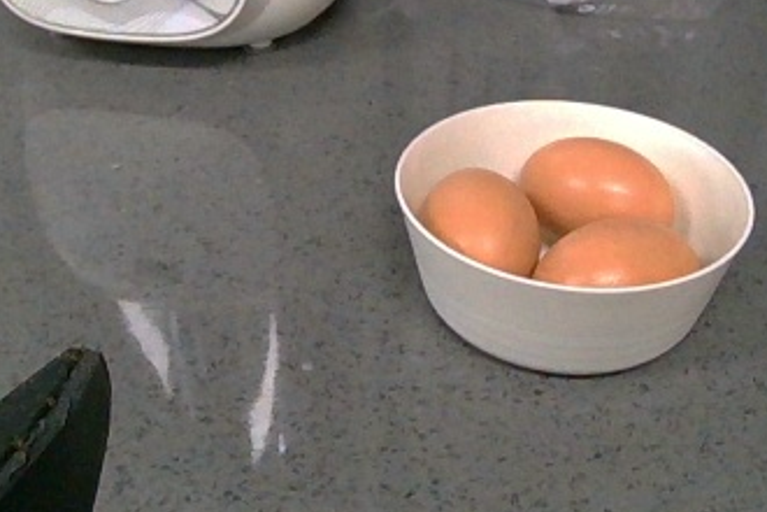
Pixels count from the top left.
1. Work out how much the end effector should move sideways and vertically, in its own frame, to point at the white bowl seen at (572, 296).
Right by 4.4 cm, down by 9.7 cm
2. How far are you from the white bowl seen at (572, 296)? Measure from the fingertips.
Approximately 17.4 cm
